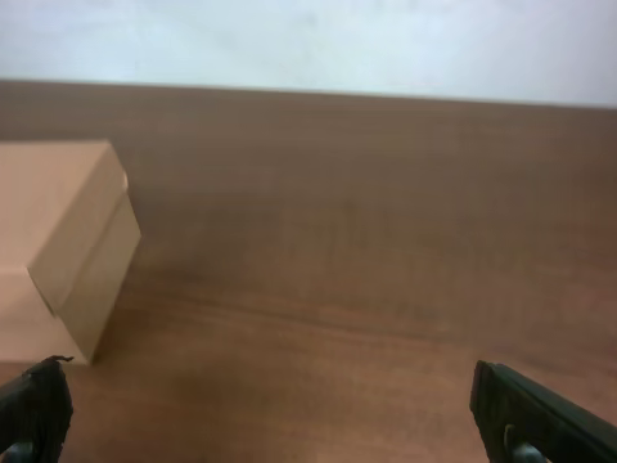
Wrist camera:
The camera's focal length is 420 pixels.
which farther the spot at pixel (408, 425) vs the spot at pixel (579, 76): the spot at pixel (579, 76)
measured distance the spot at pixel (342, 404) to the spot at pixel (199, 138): 37.3 cm
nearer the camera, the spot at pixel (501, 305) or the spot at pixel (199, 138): the spot at pixel (501, 305)
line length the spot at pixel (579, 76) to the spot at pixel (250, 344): 56.0 cm
